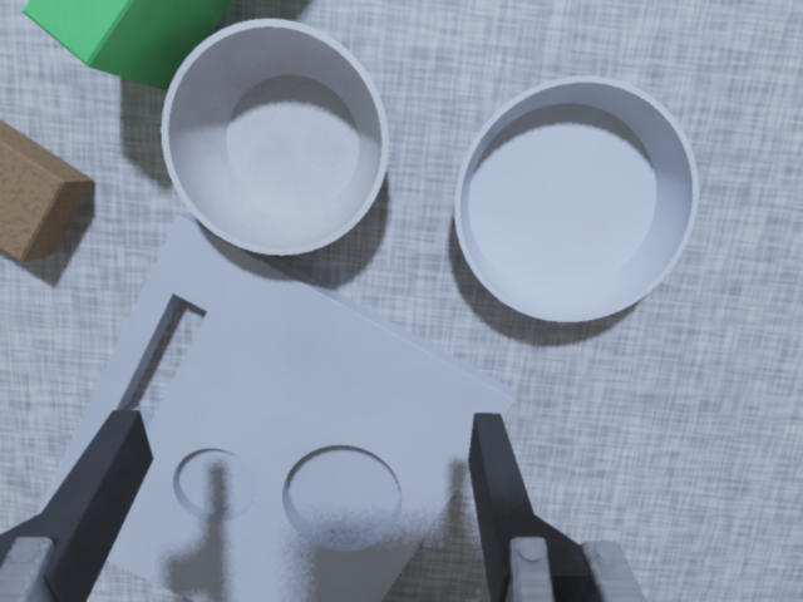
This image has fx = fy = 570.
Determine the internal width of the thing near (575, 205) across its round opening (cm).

7.6

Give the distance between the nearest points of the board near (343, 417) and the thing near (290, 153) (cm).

0.8

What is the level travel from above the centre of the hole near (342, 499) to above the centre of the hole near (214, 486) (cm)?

5.0

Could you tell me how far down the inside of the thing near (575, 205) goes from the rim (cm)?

1.7

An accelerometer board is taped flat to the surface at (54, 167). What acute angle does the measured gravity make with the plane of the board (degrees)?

1

